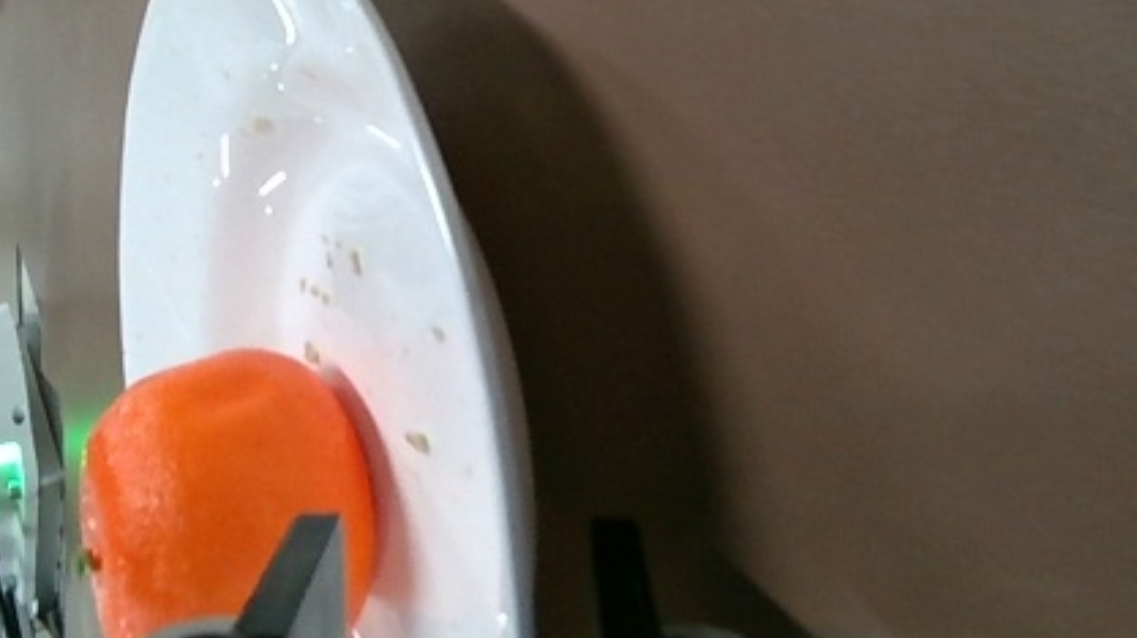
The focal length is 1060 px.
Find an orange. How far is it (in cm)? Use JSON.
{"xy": [235, 443], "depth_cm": 21.2}
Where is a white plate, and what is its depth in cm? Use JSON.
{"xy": [290, 211], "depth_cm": 25.3}
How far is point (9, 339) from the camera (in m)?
0.70
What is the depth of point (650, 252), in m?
0.15
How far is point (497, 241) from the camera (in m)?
0.19
